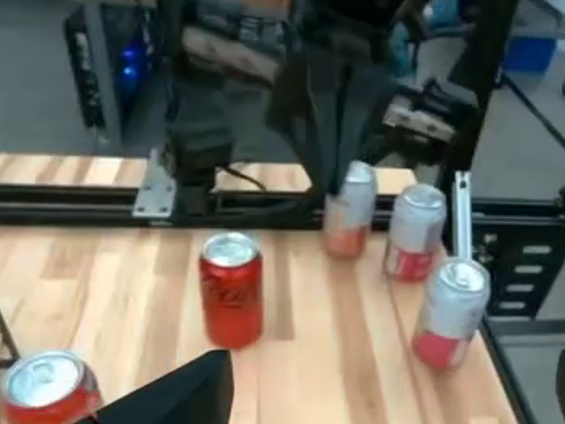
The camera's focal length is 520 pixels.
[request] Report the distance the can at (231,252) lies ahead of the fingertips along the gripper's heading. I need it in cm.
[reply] roughly 40.9 cm
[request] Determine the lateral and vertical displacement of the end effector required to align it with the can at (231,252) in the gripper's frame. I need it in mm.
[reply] left by 129 mm, down by 96 mm
